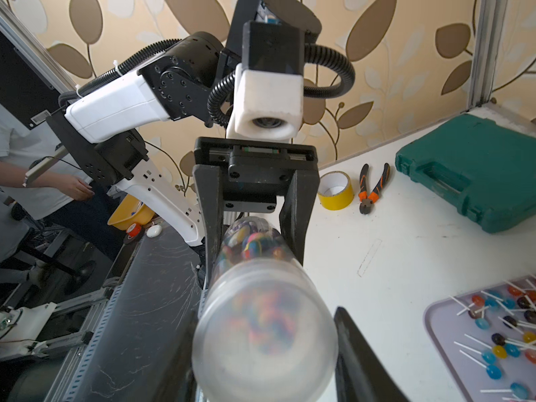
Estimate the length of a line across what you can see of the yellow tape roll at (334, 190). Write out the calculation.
Actual size ≈ 9.9 cm
Opposite edges: (330, 172), (339, 209)
Size in pixels = sqrt((339 - 330)^2 + (209 - 172)^2) = 38 px
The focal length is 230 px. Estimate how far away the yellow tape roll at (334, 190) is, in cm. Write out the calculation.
Depth = focal length * actual size / size in pixels = 230 * 9.9 / 38 = 59.9 cm
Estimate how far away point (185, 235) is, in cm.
50.8
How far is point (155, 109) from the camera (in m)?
0.267
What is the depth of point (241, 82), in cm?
10.0
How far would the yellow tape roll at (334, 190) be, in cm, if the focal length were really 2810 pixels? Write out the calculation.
Depth = focal length * actual size / size in pixels = 2810 * 9.9 / 38 = 732.1 cm
